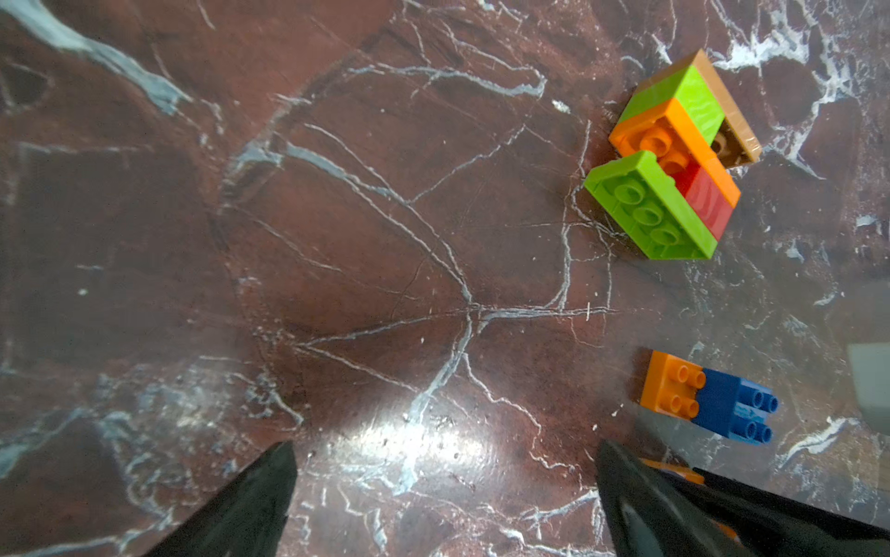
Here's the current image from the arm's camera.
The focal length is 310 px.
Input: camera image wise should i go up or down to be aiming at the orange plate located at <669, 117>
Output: up
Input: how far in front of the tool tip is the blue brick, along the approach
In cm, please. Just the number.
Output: 6.0
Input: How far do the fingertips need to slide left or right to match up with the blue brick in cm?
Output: right 16.1
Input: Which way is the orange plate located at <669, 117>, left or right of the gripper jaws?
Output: right
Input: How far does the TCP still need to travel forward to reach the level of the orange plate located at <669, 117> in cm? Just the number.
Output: 9.2
